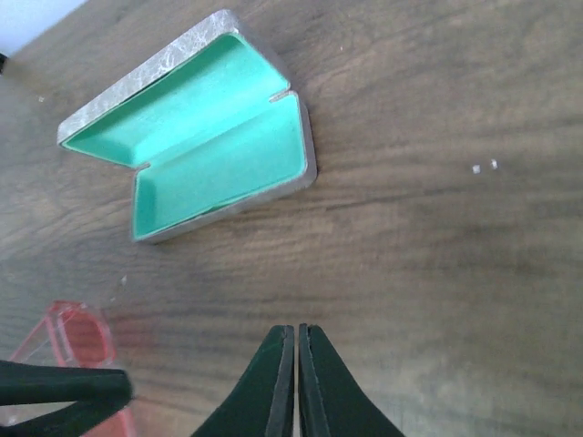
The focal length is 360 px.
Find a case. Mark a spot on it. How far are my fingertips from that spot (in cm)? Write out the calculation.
Where the fingertips would meet: pixel (295, 346), depth ≈ 9.5 cm
Case: pixel (209, 122), depth ≈ 26.2 cm
Forward = object depth - fingertip depth = 26.2 - 9.5 = 16.7 cm
Right of the fingertips ≈ -6.1 cm
Down from the fingertips ≈ -10.5 cm
Distance = √(forward² + right² + down²) = √(16.7² + (-6.1)² + (-10.5)²) = 20.6 cm
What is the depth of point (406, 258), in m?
0.18
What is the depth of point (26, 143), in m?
0.50
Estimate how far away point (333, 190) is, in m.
0.22
